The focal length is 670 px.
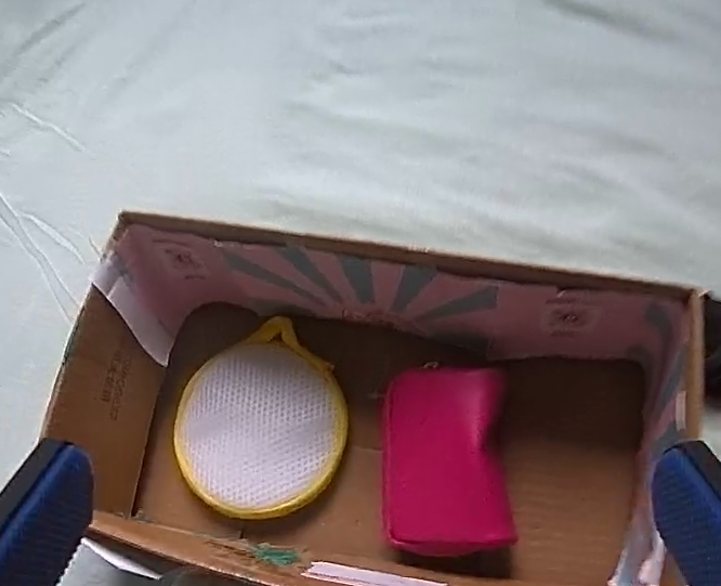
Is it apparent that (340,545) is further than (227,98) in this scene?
No

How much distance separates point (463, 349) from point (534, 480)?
0.288 feet

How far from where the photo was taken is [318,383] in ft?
1.284

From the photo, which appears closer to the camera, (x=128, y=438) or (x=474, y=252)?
(x=128, y=438)

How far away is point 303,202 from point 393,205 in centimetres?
6.4

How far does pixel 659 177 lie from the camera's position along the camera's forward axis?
41.5 centimetres

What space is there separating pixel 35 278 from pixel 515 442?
37.3cm

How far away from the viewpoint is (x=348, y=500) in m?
0.372

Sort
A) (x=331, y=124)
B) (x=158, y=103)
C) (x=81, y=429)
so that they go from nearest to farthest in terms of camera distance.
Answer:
(x=81, y=429) → (x=331, y=124) → (x=158, y=103)

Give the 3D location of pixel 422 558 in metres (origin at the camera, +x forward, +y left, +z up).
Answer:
(0.352, -0.034, -0.149)

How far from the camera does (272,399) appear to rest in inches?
15.23

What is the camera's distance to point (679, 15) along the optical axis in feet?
1.515

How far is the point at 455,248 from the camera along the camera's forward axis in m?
0.425

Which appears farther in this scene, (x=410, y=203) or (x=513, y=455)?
(x=410, y=203)

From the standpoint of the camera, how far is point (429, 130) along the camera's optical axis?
46.5 cm

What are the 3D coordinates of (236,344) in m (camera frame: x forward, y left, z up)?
(0.410, 0.077, -0.033)

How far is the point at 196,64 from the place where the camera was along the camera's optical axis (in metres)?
0.538

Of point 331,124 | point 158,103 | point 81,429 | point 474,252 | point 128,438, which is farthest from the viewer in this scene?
point 158,103

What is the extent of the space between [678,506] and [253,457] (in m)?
0.300

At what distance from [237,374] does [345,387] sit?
0.215 feet

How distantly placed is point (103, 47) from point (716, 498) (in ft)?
2.069

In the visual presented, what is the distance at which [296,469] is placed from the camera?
370 mm

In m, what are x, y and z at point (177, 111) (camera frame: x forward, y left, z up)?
(0.520, 0.151, 0.148)
